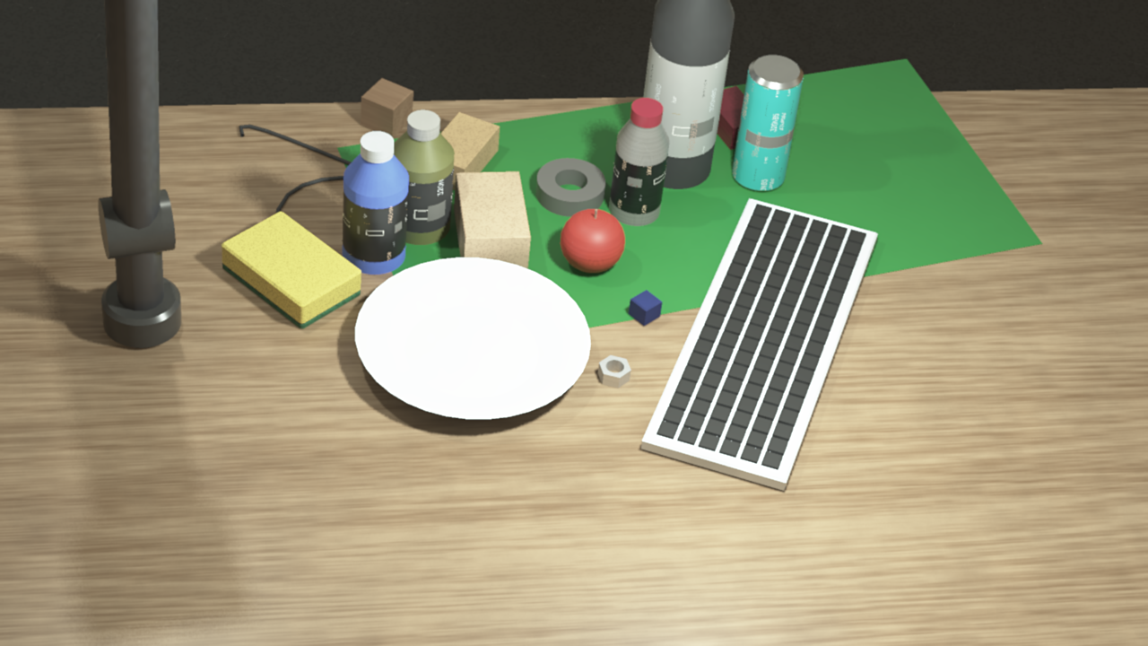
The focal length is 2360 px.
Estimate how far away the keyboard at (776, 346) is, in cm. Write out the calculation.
Physical span: about 13.1 cm
Opposite edges: (696, 317), (829, 366)
Span in pixels = sqrt((829 - 696)^2 + (366 - 317)^2) = 142 px
Depth = focal length * physical span / span in pixels = 2360 * 13.1 / 142 = 217.7 cm
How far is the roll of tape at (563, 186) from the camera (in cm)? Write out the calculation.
Physical span: about 6.6 cm
Opposite edges: (536, 183), (604, 191)
Span in pixels = sqrt((604 - 536)^2 + (191 - 183)^2) = 68 px
Depth = focal length * physical span / span in pixels = 2360 * 6.6 / 68 = 229.1 cm
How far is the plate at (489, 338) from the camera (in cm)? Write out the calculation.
Physical span: about 21.0 cm
Opposite edges: (356, 338), (589, 338)
Span in pixels = 589 - 356 = 233 px
Depth = focal length * physical span / span in pixels = 2360 * 21.0 / 233 = 212.7 cm
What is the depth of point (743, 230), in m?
2.275
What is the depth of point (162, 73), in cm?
366.5
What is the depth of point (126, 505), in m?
1.970
